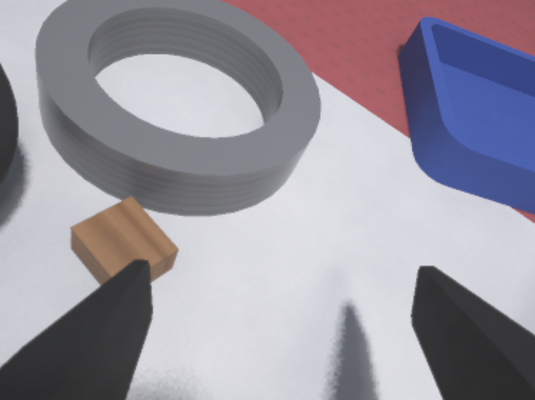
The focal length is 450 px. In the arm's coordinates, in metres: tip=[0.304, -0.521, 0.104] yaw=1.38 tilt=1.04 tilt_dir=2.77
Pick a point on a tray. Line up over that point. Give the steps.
Tray: pixel (517, 123)
Going straight down, the gripper lands at: (254, 326)
Gap right in the image ≈ 0.162 m
Gap up in the image ≈ 0.152 m
Image right, in the arm's axes = (cos(yaw), sin(yaw)) = (cos(1.38), sin(1.38)) = (0.190, 0.982)
Image up, in the arm's axes = (-sin(yaw), cos(yaw)) = (-0.982, 0.190)
Move = gap right × image right + gap up × image up = 0.162 × (0.190, 0.982) + 0.152 × (-0.982, 0.190) = (-0.118, 0.188) m
New position = tip + move = (0.304, -0.521) + (-0.118, 0.188) = (0.186, -0.333) m
Length of the move = √((-0.118)² + 0.188²) = 0.222 m
Lined up before moving (within 0.02 m)? 0.222 ≥ 0.02, so no
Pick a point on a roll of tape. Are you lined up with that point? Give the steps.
Roll of tape: pixel (153, 152)
Going straight down, the gripper lands at: (254, 326)
Gap right in the image ≈ -0.042 m
Gap up in the image ≈ 0.043 m
Image right, in the arm's axes = (cos(yaw), sin(yaw)) = (cos(1.38), sin(1.38)) = (0.190, 0.982)
Image up, in the arm's axes = (-sin(yaw), cos(yaw)) = (-0.982, 0.190)
Move = gap right × image right + gap up × image up = -0.042 × (0.190, 0.982) + 0.043 × (-0.982, 0.190) = (-0.050, -0.033) m
New position = tip + move = (0.304, -0.521) + (-0.050, -0.033) = (0.254, -0.554) m
Length of the move = √((-0.050)² + (-0.033)²) = 0.060 m
Lined up (within 0.02 m)? 0.060 ≥ 0.02, so no
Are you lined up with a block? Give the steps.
Block: pixel (122, 242)
Going straight down, the gripper lands at: (254, 326)
Gap right in the image ≈ -0.046 m
Gap up in the image ≈ 0.015 m
Image right, in the arm's axes = (cos(yaw), sin(yaw)) = (cos(1.38), sin(1.38)) = (0.190, 0.982)
Image up, in the arm's axes = (-sin(yaw), cos(yaw)) = (-0.982, 0.190)
Move = gap right × image right + gap up × image up = -0.046 × (0.190, 0.982) + 0.015 × (-0.982, 0.190) = (-0.023, -0.042) m
New position = tip + move = (0.304, -0.521) + (-0.023, -0.042) = (0.281, -0.563) m
Length of the move = √((-0.023)² + (-0.042)²) = 0.048 m
Lined up (within 0.02 m)? 0.048 ≥ 0.02, so no
